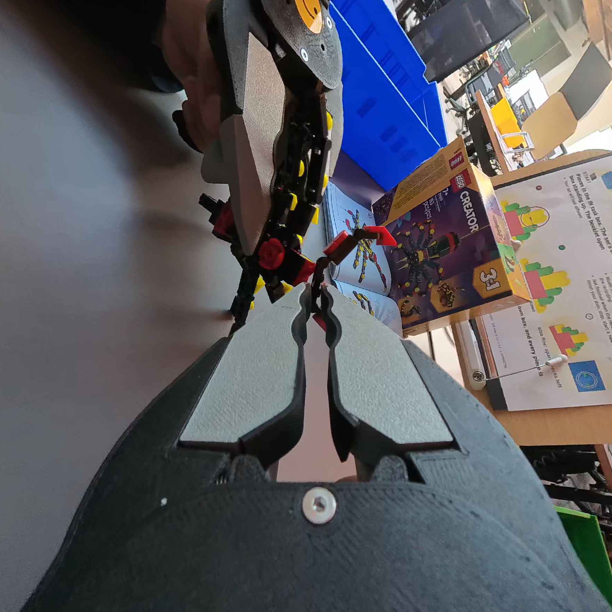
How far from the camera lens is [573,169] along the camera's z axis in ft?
1.129

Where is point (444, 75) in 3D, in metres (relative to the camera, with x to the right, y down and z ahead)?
(0.580, -0.955, 1.171)

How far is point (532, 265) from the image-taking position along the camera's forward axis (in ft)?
1.099

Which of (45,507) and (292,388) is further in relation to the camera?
(45,507)

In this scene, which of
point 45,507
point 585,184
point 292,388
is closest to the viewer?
point 292,388

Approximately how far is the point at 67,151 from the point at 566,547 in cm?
27.6

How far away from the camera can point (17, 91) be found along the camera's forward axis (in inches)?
7.04

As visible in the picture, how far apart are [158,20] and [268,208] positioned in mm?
171

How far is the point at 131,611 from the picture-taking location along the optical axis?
0.127ft

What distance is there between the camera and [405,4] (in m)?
2.984

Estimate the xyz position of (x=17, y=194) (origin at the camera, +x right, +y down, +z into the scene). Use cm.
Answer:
(-15.8, -6.1, 16.3)

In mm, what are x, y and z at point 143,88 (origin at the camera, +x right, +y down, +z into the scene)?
(-130, -175, 236)

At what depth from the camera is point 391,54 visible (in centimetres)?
46.4

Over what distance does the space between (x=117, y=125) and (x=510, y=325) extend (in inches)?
16.77

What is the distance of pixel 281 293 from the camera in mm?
161

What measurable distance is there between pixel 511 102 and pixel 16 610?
18.093 ft

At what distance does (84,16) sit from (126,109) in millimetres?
76

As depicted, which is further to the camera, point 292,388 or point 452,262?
point 452,262

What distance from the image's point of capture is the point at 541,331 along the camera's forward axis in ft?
1.027

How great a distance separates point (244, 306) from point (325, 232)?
0.184 metres

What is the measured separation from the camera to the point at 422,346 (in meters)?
0.391

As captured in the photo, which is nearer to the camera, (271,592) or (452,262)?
(271,592)

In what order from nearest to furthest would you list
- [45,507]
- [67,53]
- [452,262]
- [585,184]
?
[45,507] < [67,53] < [452,262] < [585,184]
